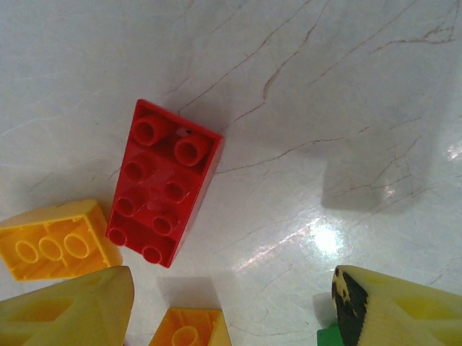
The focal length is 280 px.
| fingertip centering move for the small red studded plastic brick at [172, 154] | Left: 2.2 centimetres and up: 3.3 centimetres. |
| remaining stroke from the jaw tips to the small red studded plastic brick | 2.7 centimetres. |
